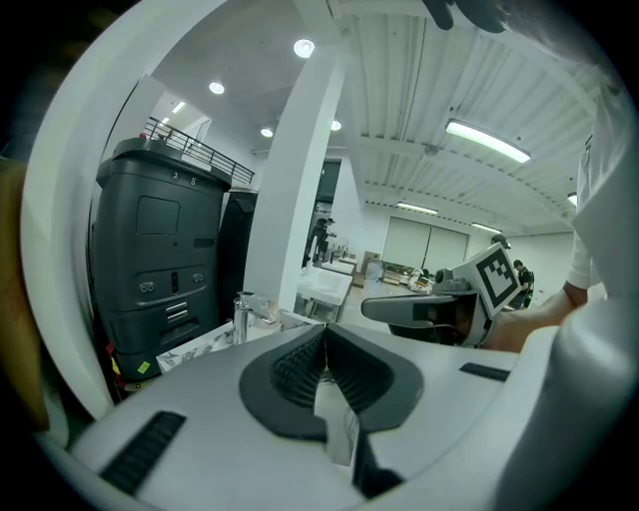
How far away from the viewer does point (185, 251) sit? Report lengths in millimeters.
490 millimeters
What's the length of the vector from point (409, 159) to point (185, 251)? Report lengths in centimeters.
337.4 centimeters
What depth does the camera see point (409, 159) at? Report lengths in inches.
91.9 inches
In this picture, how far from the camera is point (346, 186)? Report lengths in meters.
5.210 meters
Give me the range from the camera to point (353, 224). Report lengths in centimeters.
514.9 centimeters
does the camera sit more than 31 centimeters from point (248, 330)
Yes
